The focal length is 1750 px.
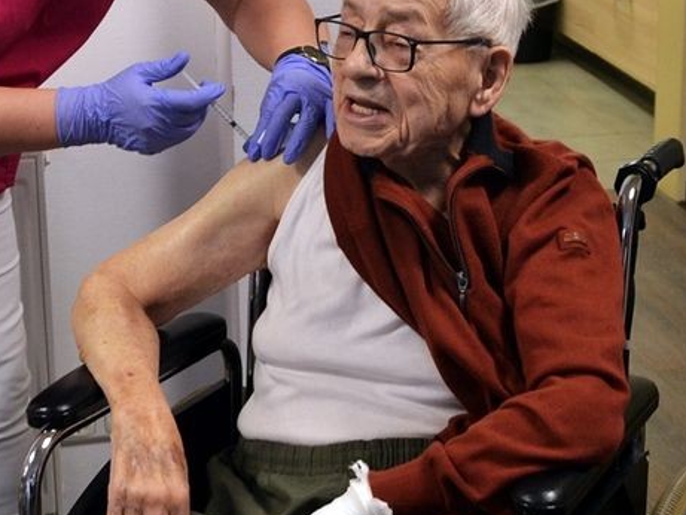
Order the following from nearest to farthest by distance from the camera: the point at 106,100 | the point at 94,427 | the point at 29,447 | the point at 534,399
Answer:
the point at 534,399 < the point at 106,100 < the point at 29,447 < the point at 94,427

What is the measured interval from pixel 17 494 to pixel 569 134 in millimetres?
2928

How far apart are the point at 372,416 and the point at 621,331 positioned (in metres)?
0.25

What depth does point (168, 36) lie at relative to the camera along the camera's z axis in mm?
2392

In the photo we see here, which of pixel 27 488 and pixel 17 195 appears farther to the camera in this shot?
pixel 17 195

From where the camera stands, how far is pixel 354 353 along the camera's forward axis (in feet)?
5.53

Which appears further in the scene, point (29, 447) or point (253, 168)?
point (29, 447)

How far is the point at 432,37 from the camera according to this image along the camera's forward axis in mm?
1642

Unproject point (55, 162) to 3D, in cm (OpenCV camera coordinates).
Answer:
(-40, -13, 240)

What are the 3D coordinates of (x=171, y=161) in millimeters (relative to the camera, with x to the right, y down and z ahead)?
(-237, -133, 2413)

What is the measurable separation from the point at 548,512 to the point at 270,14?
2.67 feet

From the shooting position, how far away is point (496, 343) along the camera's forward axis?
163 cm

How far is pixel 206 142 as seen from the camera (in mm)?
2406

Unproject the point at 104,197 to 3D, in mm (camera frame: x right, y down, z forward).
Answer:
(-332, -84, 2427)

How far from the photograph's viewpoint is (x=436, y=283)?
1.65 metres

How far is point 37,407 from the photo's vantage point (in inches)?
63.8

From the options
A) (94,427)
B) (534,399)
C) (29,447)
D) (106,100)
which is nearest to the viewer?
(534,399)

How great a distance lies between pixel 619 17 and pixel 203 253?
11.5ft

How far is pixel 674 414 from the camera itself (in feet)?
10.2

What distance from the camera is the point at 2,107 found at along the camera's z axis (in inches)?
67.8

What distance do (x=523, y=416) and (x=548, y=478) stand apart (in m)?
0.07

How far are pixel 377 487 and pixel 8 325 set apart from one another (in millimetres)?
670

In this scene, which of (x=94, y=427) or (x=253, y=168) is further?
(x=94, y=427)
